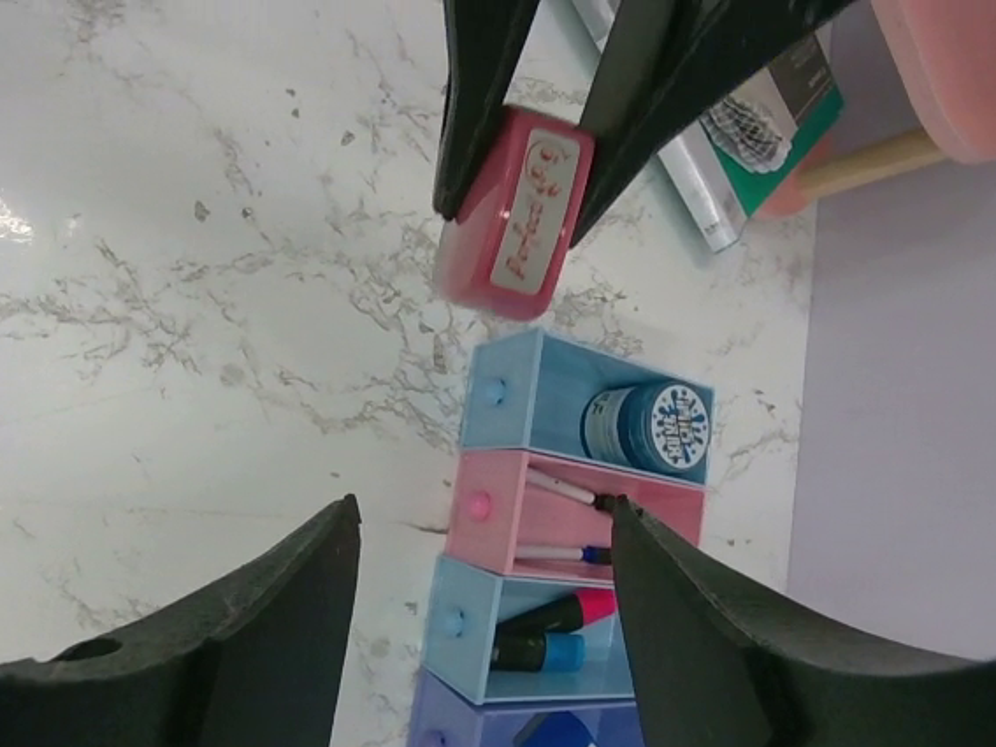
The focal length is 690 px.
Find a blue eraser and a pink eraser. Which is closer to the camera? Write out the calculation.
Blue eraser: at (555, 742), depth ≈ 46.8 cm
Pink eraser: at (501, 253), depth ≈ 12.9 cm
Depths: 12.9 < 46.8
Answer: pink eraser
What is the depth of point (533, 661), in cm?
46.5
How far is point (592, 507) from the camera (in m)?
0.527
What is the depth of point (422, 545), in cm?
45.6
